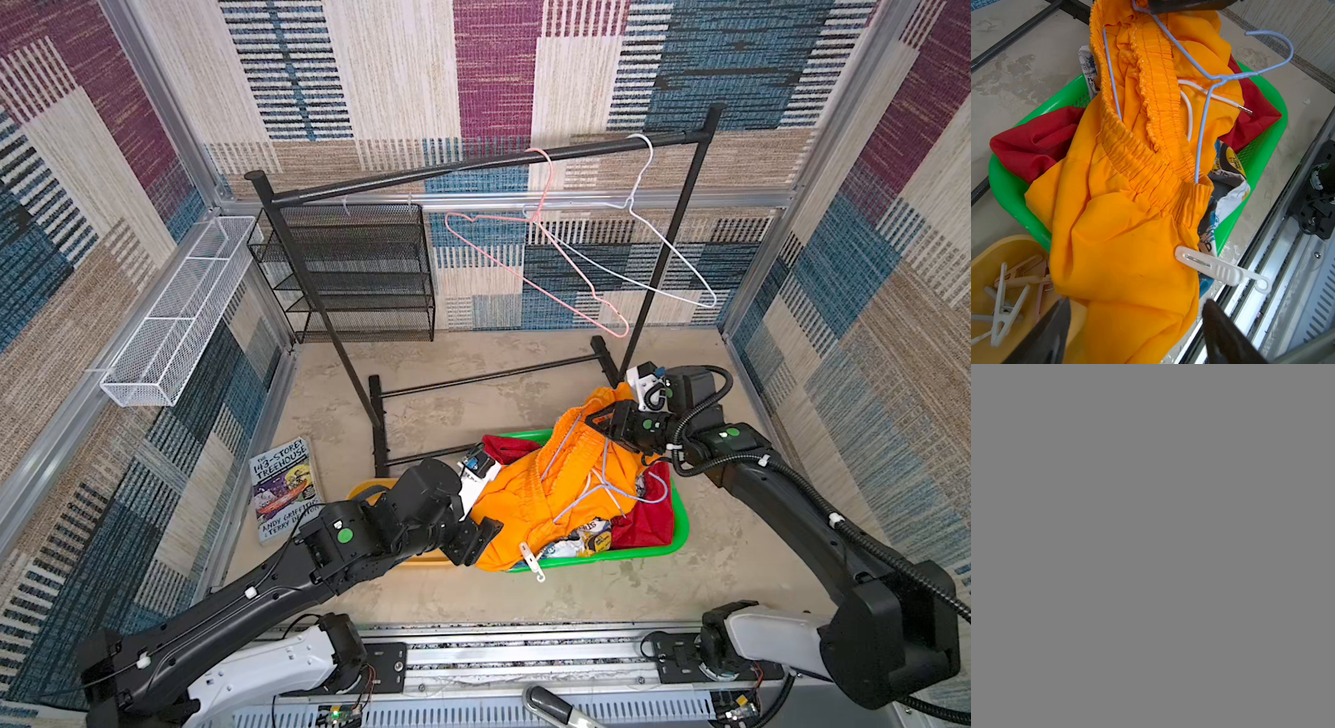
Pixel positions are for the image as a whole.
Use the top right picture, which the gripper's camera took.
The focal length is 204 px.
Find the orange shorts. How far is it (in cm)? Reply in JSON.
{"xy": [1124, 220], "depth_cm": 17.7}
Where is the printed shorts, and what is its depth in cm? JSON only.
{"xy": [1228, 194], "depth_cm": 20.5}
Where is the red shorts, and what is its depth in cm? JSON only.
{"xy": [1033, 144], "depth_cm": 21.2}
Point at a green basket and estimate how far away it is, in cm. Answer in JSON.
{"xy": [1007, 188], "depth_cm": 20.9}
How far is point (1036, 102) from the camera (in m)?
0.349
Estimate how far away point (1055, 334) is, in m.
0.075
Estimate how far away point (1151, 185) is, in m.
0.187
